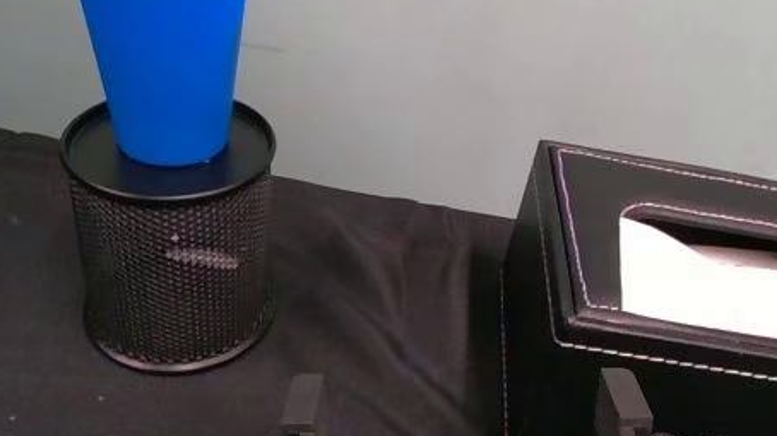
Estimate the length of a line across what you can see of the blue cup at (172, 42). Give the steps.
True size ≈ 5.1 cm
Edge pixels: (91, 42), (238, 42)
Size in pixels = 238 - 91 = 147 px
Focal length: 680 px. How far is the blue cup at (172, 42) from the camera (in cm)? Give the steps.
Distance from the camera = focal length * true size / size in pixels = 680 * 5.1 / 147 = 23.6 cm
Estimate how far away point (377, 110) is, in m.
0.741
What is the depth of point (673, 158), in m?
0.755
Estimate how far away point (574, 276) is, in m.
0.248
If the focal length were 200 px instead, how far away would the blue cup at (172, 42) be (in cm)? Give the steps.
Distance from the camera = focal length * true size / size in pixels = 200 * 5.1 / 147 = 6.9 cm
